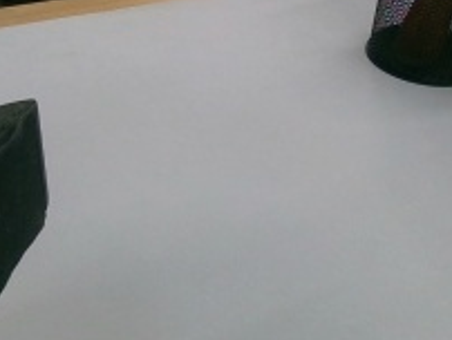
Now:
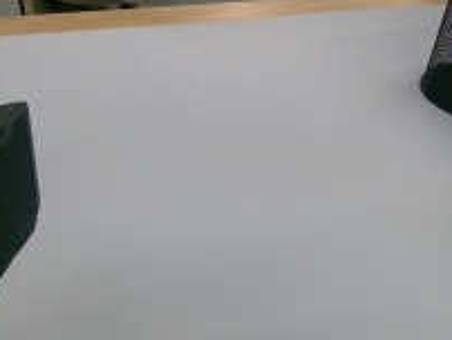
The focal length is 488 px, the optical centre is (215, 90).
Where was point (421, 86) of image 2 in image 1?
[367, 51]
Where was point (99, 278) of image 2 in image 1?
[34, 289]
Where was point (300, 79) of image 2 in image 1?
[245, 55]
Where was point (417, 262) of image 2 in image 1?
[364, 234]
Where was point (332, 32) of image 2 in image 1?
[277, 4]
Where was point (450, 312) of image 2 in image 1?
[397, 281]
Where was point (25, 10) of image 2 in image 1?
out of view
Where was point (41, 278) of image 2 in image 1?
out of view
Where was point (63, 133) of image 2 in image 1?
out of view
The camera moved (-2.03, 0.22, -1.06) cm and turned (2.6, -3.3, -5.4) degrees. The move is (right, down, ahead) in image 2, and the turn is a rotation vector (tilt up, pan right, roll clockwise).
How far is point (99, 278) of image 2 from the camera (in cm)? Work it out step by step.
Match in image 1: (34, 289)
Lens distortion: small
With the camera's turn undone = (34, 289) rotated by (-2.6, 3.3, 5.4) degrees = (43, 294)
Shift in x = 43 - 99 = -56 px
Pixels from centre = 43 - 215 = -172 px
Depth = (focal length * move right - pixels from centre * move ahead) / shift = (488 * (-2.03) - (-172) * (-1.06)) / (-56) = (-990.64 - 182.32) / (-56) = -1172.96 / (-56) = 20.9 cm
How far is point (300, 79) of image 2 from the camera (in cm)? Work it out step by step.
Match in image 1: (245, 55)
Lens distortion: small
With the camera's turn undone = (245, 55) rotated by (-2.6, 3.3, 5.4) degrees = (275, 81)
Shift in x = 275 - 300 = -25 px
Pixels from centre = 275 - 215 = 60 px
Depth = (focal length * move right - pixels from centre * move ahead) / shift = (488 * (-2.03) - 60 * (-1.06)) / (-25) = (-990.64 - (-63.6)) / (-25) = -927.04 / (-25) = 37.1 cm
